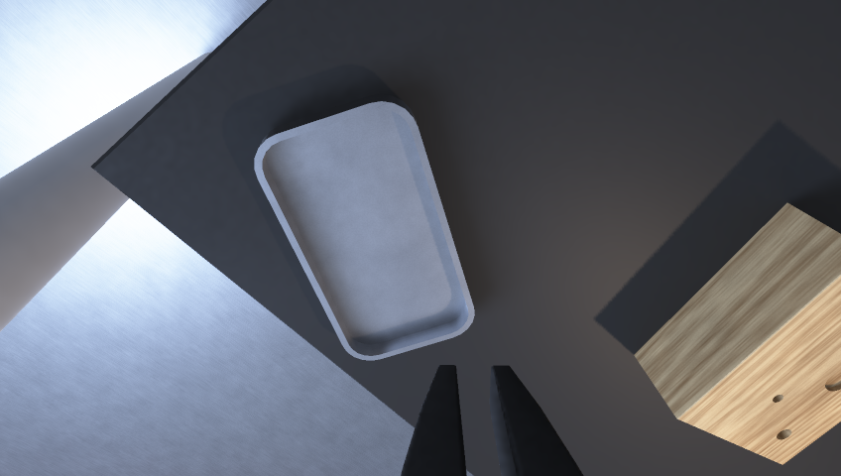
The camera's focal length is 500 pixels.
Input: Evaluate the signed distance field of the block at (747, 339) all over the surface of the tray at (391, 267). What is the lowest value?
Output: around 14.7 cm
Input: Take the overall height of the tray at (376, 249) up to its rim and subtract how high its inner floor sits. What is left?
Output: around 1.2 cm
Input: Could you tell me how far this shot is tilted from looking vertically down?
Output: around 30°
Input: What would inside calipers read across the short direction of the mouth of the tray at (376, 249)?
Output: around 8.5 cm
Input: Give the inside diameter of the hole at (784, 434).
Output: around 1.1 cm
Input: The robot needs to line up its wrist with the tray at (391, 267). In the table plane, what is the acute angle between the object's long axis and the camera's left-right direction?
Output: around 73°
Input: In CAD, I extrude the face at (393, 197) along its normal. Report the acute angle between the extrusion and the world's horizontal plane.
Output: around 90°
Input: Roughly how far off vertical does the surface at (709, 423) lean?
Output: around 90°
